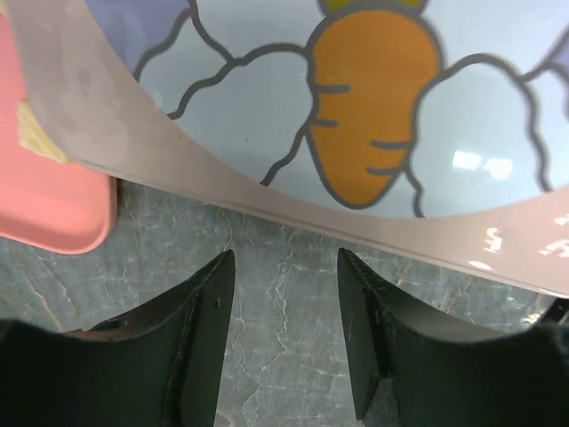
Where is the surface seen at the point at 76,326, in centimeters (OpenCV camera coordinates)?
(-14.4, 7.6, 23.3)

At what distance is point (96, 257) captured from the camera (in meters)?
0.202

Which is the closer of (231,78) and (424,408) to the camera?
(424,408)

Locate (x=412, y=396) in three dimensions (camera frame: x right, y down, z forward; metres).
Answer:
(0.022, 0.032, 0.062)

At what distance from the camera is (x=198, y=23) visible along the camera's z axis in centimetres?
7.9

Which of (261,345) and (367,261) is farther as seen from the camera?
(261,345)

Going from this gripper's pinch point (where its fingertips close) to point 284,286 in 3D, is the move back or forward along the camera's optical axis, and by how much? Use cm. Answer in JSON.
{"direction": "forward", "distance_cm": 3.8}

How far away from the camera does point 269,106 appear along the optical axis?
3.36 inches

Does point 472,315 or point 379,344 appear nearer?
point 379,344

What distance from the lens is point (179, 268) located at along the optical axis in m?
0.194

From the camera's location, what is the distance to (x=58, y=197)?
0.598ft

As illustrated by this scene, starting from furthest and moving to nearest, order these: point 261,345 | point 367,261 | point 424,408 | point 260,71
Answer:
1. point 261,345
2. point 367,261
3. point 260,71
4. point 424,408

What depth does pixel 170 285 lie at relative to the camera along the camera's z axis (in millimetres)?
201

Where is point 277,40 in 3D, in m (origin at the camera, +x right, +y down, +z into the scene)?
(-0.003, -0.039, 0.078)

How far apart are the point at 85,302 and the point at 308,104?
210 millimetres

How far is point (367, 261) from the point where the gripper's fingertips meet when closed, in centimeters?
4.6

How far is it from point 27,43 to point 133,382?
3.63 inches

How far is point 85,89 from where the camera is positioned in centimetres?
9.3

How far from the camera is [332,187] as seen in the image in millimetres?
93

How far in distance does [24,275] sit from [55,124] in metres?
0.169

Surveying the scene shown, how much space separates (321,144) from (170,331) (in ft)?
0.181

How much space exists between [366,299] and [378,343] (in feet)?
0.047

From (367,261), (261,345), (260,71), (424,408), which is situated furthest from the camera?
(261,345)

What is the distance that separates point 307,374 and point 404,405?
162 millimetres

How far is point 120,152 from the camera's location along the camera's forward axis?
9.9cm

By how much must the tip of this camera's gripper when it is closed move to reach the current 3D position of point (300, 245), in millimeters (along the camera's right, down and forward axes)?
(7, -4, 25)

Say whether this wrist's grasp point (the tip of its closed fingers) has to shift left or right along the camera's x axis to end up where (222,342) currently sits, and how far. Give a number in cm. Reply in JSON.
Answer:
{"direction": "left", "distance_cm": 2.2}
